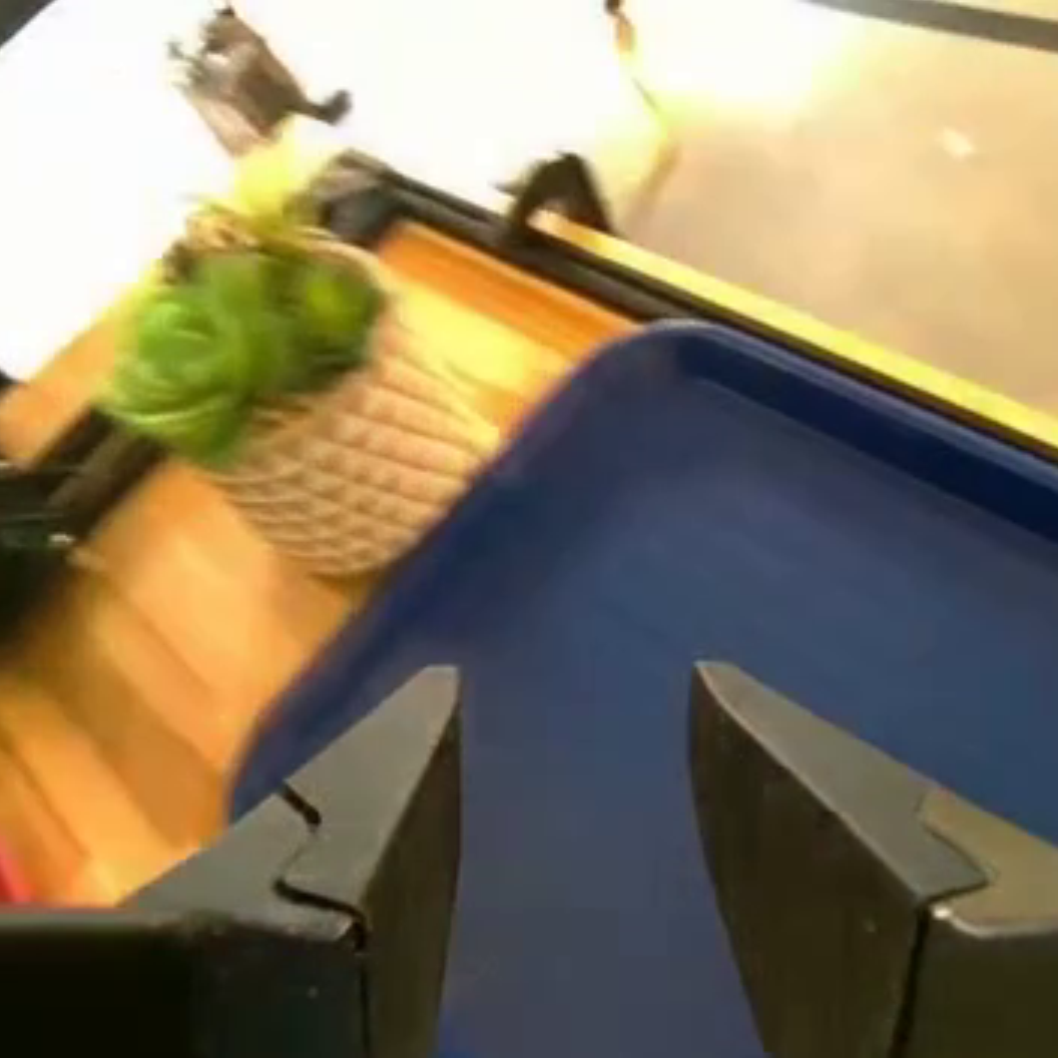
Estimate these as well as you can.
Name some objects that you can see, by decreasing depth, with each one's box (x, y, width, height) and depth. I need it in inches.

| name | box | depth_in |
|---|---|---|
| white woven pot | [207, 246, 286, 331] | 17.9 |
| green succulent plant | [102, 159, 283, 307] | 16.8 |

